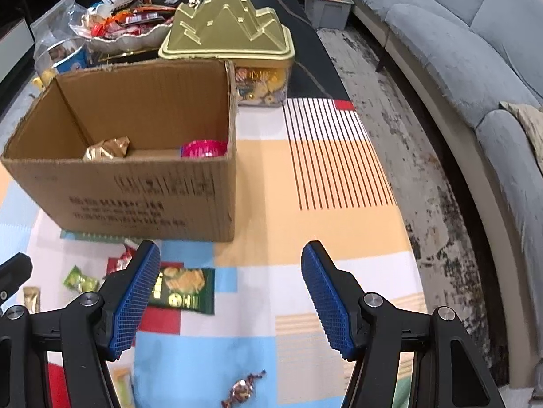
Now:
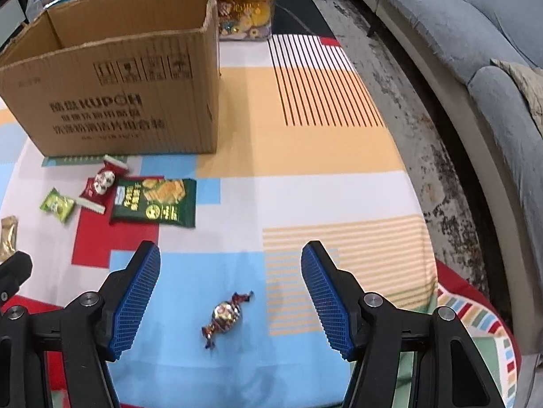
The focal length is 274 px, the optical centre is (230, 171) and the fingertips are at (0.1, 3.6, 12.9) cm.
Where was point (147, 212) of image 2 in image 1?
[169, 300]
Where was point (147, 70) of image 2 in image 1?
[170, 187]
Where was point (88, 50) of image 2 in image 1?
[108, 166]
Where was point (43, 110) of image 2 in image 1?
[61, 200]
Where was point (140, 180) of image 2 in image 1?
[161, 268]
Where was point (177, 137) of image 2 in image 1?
[197, 233]
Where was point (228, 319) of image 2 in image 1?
[244, 394]
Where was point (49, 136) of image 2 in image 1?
[67, 218]
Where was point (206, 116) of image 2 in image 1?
[226, 220]
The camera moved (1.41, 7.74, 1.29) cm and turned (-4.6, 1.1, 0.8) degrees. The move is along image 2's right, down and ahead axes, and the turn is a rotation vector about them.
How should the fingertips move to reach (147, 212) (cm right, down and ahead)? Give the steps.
Same point in image 1: (169, 300)
Lens distortion: too large to triangulate
Depth by eye: about 26.2 cm
Right of the camera: about -8.3 cm
Down from the camera: about 4.1 cm
From the fingertips = (right, down, depth) - fingertips = (-8.3, 4.1, 26.2) - (0.1, 3.6, 12.9) = (-8.4, 0.5, 13.3) cm
Is that point where the fingertips would close? no
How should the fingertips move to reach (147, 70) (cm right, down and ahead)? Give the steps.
Same point in image 1: (170, 187)
Lens distortion: too large to triangulate
Depth by eye: about 20.4 cm
Right of the camera: about -6.7 cm
Down from the camera: about -8.1 cm
From the fingertips = (right, down, depth) - fingertips = (-6.7, -8.1, 20.4) - (0.1, 3.6, 12.9) = (-6.8, -11.7, 7.5) cm
Is that point where the fingertips would close? no
